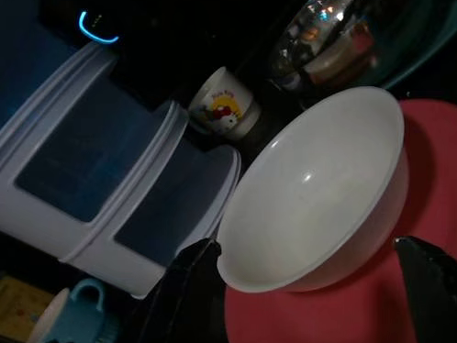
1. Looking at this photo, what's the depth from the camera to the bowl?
Approximately 26.8 centimetres.
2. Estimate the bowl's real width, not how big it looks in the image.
Approximately 12.9 centimetres.
